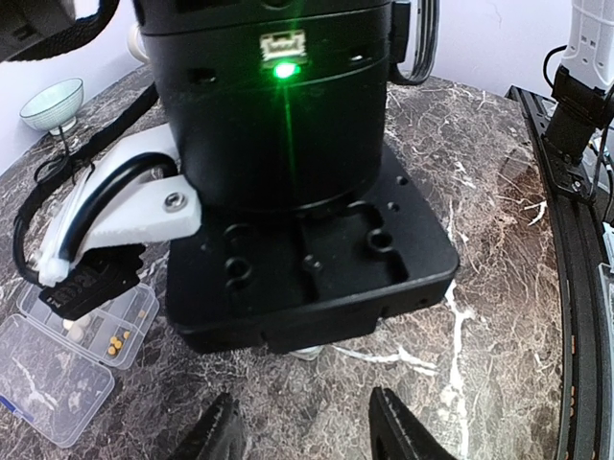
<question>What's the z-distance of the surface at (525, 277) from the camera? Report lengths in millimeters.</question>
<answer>236</answer>
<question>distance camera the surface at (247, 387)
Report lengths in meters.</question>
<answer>0.192</answer>
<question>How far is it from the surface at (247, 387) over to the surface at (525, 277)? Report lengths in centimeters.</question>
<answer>23.9</answer>
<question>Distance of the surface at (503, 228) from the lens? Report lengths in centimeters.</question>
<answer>27.1</answer>
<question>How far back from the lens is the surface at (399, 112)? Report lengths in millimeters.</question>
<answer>400</answer>
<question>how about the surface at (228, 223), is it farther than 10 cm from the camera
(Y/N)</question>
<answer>N.</answer>
